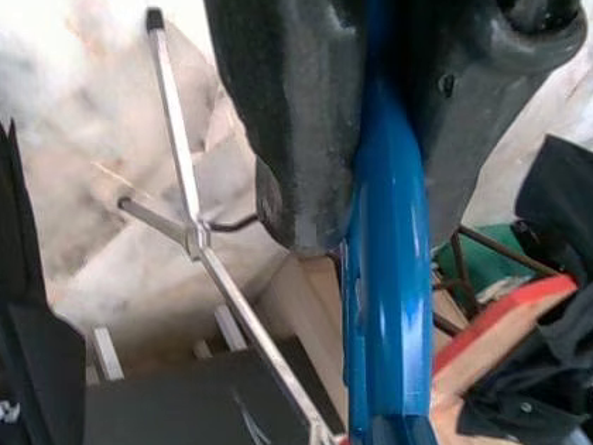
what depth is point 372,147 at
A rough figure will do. About 7 centimeters.
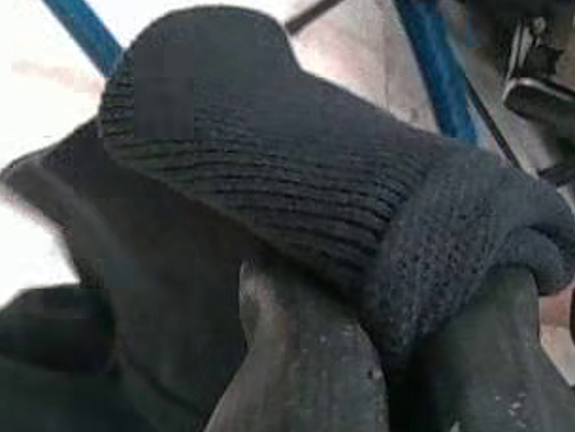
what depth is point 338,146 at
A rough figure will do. About 9 centimeters.
